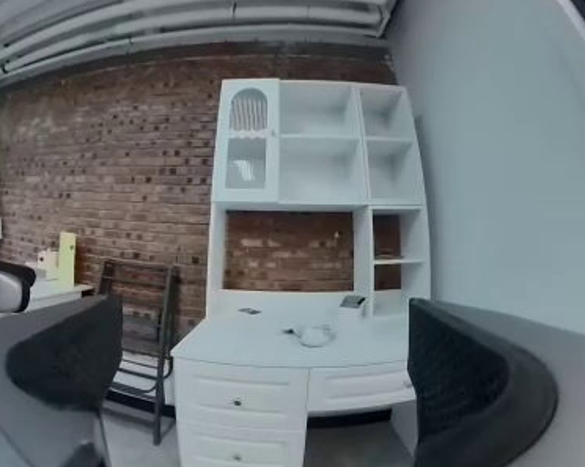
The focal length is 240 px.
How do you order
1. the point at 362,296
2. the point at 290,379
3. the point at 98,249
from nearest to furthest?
the point at 290,379 < the point at 362,296 < the point at 98,249

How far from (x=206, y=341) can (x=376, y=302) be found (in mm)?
865

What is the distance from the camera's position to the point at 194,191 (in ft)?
4.221

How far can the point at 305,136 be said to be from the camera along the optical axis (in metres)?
1.042

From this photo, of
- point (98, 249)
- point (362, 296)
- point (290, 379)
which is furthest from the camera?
point (98, 249)

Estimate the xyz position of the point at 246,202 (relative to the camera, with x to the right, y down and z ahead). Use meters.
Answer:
(-0.200, -0.134, 0.999)

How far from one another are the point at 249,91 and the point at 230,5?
0.780 meters

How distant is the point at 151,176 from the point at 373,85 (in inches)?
55.07

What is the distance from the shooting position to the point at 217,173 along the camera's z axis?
98.6cm

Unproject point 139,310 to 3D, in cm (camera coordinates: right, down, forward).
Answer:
(-88.2, 49.2, 122.9)

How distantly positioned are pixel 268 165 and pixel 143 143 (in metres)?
0.927

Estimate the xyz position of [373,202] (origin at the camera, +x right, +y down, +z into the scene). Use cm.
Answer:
(36.6, -13.4, 104.6)

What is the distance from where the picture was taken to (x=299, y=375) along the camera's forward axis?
2.122 feet

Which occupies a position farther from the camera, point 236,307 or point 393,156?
point 393,156

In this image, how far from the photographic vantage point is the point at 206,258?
1.283m

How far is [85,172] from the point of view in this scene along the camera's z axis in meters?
1.213

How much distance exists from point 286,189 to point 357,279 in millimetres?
588

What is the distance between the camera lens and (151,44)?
1251 millimetres

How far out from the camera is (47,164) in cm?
117.5

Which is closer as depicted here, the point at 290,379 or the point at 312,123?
the point at 290,379

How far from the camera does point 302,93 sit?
1.115 metres

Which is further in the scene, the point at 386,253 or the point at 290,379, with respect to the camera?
the point at 386,253

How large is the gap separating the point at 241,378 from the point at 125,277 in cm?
104.7
